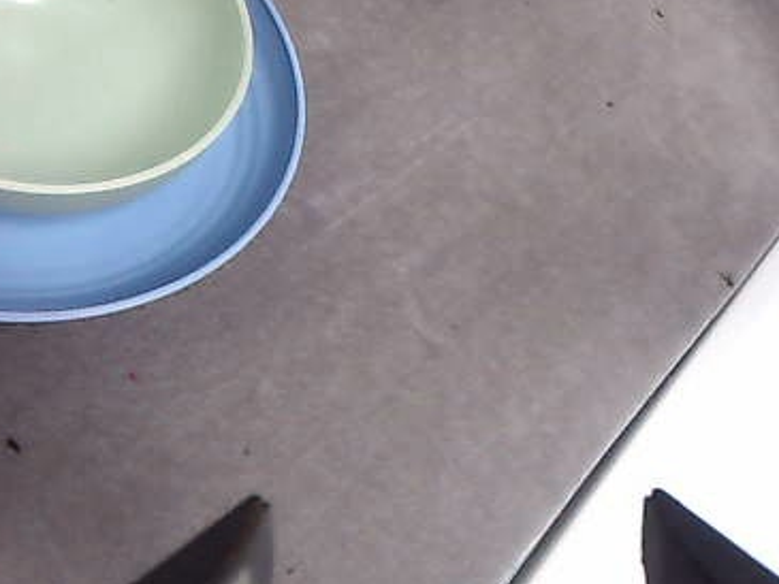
> Which way should the camera pan to push the bowl seen at (13, 15) out of the frame as quickly as possible: right or left?
right
> Suppose someone pokes the bowl seen at (13, 15) so it slides left in the picture; does it go toward the centre or away from the centre of the frame?
away from the centre
